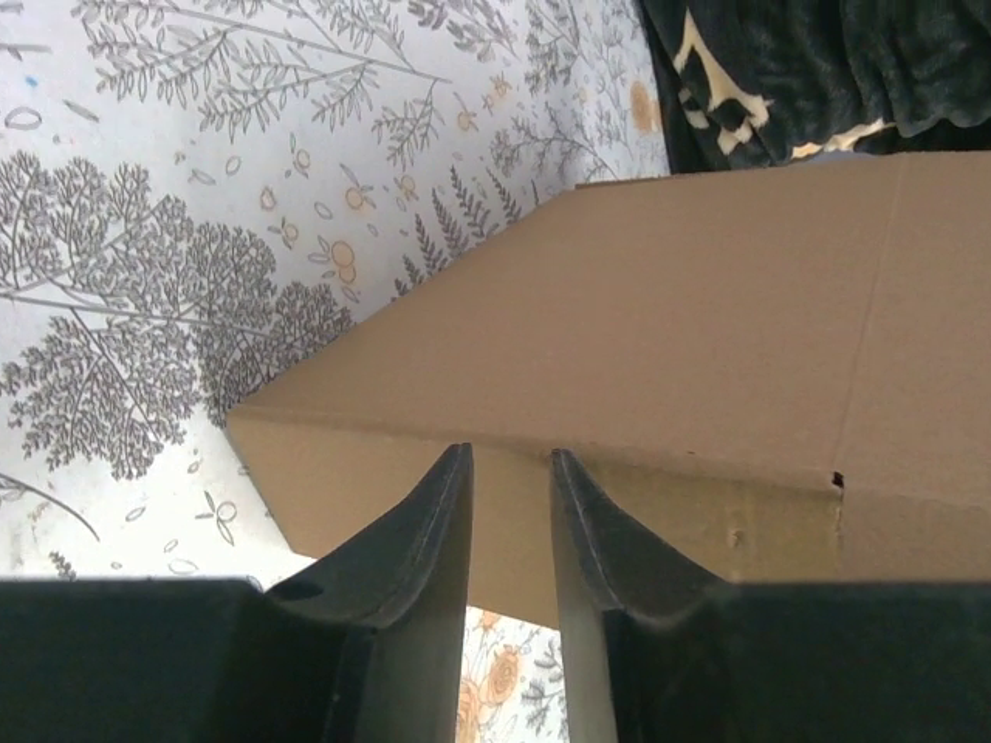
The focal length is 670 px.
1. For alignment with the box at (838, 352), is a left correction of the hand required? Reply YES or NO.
NO
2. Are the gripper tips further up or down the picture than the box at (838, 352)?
down
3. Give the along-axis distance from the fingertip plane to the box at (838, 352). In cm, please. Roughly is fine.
roughly 3 cm
